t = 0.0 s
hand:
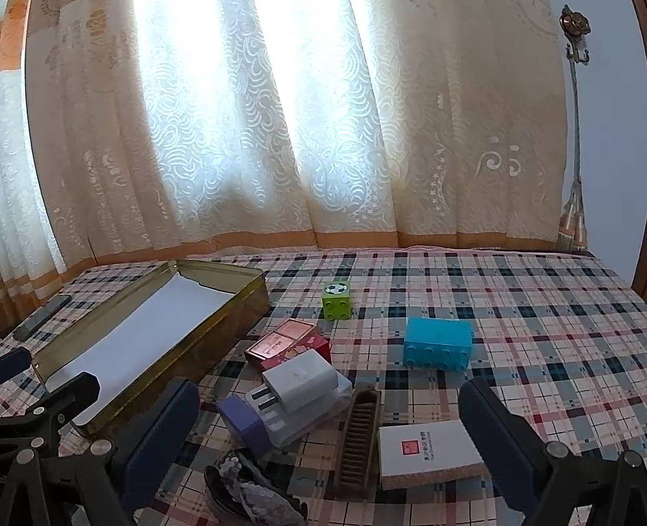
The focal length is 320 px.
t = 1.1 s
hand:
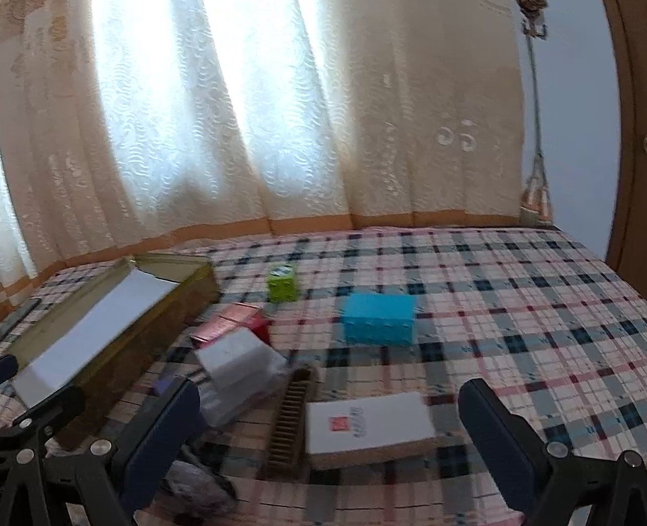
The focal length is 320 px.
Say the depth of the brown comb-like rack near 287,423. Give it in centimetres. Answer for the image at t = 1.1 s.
about 19.4 cm
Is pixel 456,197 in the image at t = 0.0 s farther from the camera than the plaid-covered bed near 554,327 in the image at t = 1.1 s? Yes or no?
yes
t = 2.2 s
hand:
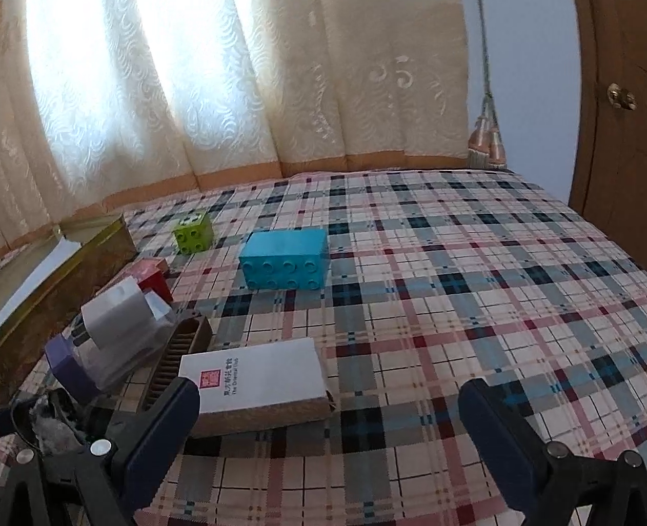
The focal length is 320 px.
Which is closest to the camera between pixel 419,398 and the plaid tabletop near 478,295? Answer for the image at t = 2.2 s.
pixel 419,398
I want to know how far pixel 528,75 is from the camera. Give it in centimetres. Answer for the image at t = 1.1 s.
about 41.2 cm
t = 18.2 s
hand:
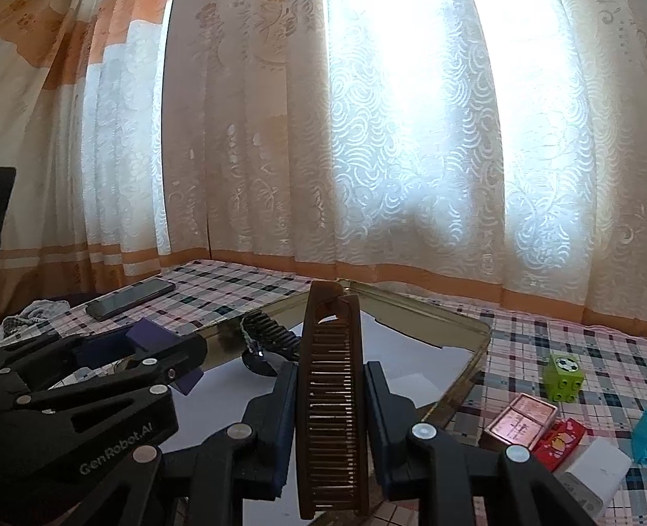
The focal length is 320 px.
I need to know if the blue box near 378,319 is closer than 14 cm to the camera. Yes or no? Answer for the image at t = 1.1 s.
no
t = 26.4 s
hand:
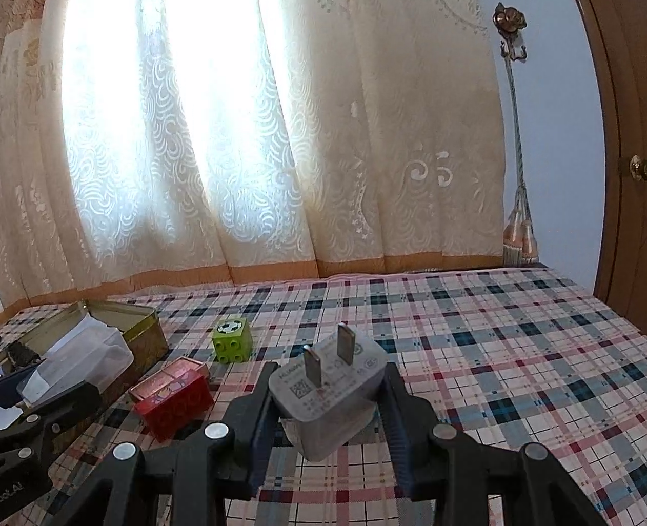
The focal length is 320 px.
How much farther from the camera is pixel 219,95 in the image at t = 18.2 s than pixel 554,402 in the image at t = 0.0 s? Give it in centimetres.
34.9 cm
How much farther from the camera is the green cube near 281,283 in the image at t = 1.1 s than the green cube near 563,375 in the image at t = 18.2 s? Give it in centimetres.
14.2 cm
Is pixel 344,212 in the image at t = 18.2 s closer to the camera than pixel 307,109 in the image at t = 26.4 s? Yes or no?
no
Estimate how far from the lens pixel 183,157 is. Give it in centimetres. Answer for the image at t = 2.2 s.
about 46.4 cm
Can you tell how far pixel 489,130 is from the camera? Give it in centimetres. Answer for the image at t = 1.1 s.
about 42.5 cm
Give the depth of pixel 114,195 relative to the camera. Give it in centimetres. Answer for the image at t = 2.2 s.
about 50.5 cm
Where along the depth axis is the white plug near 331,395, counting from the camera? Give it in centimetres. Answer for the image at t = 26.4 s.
about 8.7 cm
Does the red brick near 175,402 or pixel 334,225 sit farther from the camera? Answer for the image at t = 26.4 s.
pixel 334,225
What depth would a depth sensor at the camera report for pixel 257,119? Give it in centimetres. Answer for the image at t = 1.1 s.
about 45.9 cm
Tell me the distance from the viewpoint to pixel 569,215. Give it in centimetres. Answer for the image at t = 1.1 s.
about 52.0 cm
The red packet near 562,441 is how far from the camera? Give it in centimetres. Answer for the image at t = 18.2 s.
about 14.0 cm
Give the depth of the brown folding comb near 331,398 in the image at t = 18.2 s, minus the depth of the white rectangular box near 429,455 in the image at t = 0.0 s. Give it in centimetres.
-6.3 cm
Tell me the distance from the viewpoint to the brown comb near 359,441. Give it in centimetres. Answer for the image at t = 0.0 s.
about 19.9 cm
